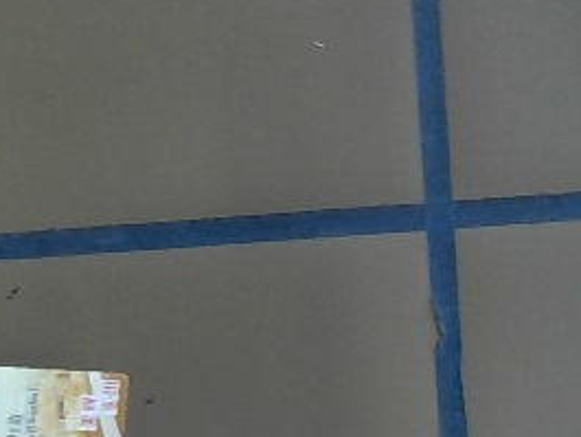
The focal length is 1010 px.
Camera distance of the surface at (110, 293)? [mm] about 378 millimetres
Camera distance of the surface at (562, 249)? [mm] about 351 millimetres
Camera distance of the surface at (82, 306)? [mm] about 379 millimetres
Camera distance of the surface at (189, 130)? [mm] about 379 millimetres
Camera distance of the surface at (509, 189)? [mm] about 357 millimetres
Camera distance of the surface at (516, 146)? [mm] about 358 millimetres
